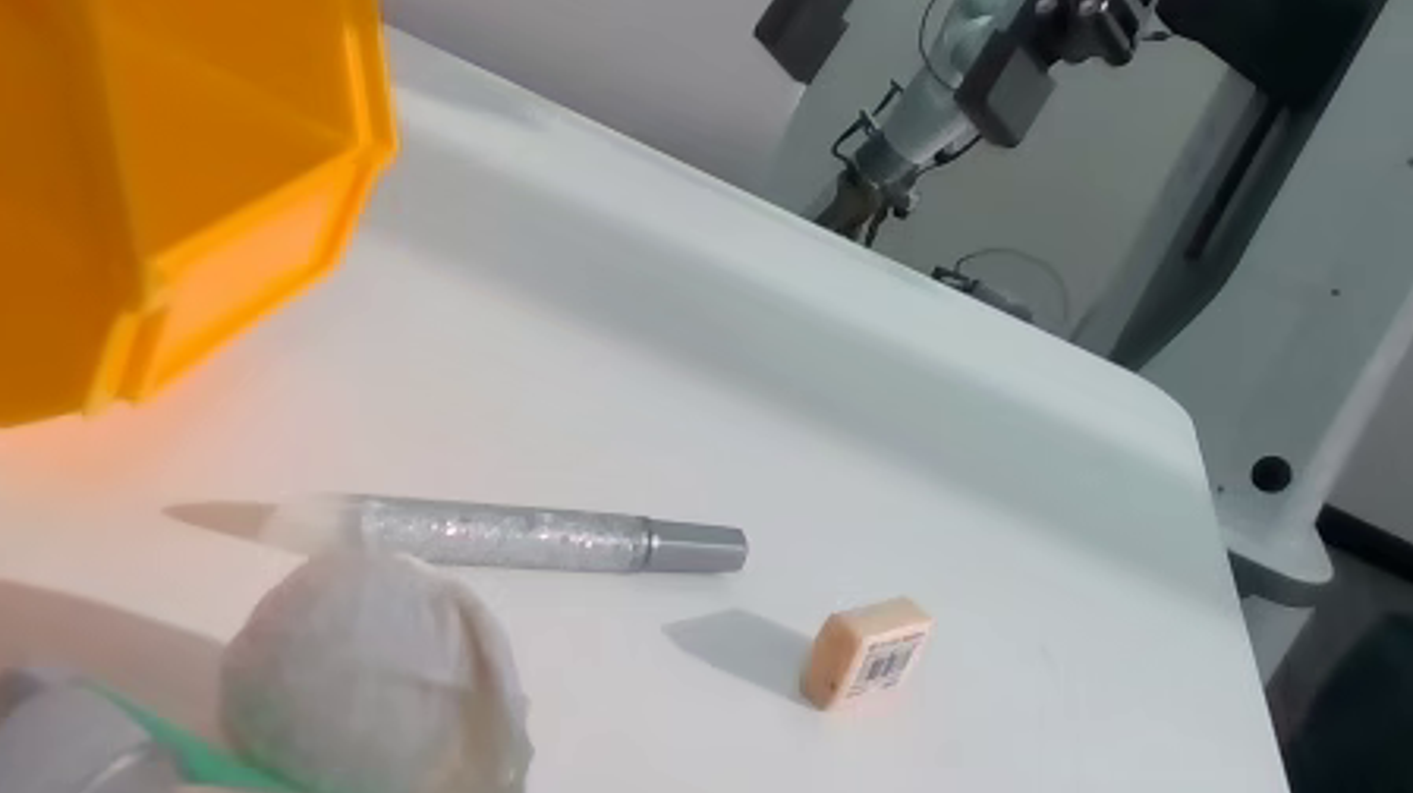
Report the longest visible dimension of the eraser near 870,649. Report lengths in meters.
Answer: approximately 0.036 m
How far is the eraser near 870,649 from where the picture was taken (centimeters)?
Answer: approximately 46.3 cm
